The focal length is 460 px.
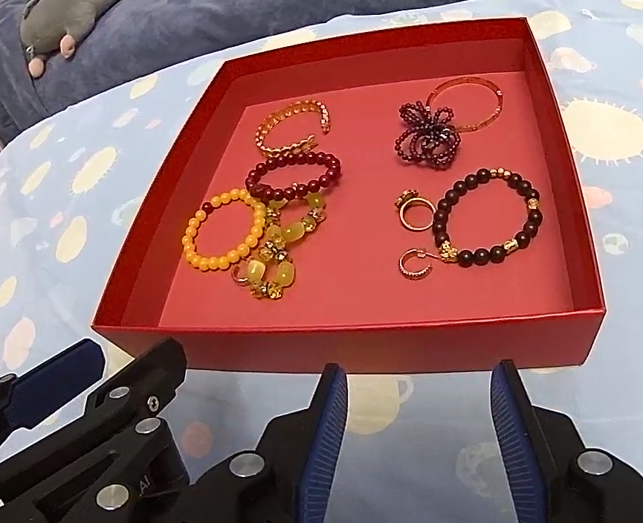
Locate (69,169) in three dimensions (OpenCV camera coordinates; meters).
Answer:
(-0.283, -0.098, 0.449)

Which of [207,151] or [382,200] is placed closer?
[382,200]

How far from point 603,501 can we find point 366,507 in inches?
5.32

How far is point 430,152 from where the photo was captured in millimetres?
270

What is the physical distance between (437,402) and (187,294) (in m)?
0.163

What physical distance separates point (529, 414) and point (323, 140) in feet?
0.870

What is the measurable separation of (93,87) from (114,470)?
3.641 feet

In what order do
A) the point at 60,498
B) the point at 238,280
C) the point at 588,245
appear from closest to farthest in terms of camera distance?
1. the point at 60,498
2. the point at 588,245
3. the point at 238,280

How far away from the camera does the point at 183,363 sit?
16.9 cm

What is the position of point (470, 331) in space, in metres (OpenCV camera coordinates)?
(0.053, 0.025, 0.159)

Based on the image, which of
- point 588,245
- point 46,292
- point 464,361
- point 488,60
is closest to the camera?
point 588,245

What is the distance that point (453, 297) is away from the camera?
0.217 m

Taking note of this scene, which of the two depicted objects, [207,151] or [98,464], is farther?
[207,151]

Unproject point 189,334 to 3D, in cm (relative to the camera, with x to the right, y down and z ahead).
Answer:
(-6.0, 3.2, 19.9)

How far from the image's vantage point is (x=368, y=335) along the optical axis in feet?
0.562

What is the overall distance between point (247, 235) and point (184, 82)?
0.902 ft

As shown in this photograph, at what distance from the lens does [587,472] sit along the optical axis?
2.60 inches

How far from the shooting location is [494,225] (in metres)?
0.233

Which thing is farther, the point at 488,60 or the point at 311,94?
the point at 311,94

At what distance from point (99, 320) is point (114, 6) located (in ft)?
3.774

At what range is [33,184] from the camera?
0.472 metres

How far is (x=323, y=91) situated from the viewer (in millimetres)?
357

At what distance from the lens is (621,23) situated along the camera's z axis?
1.023ft
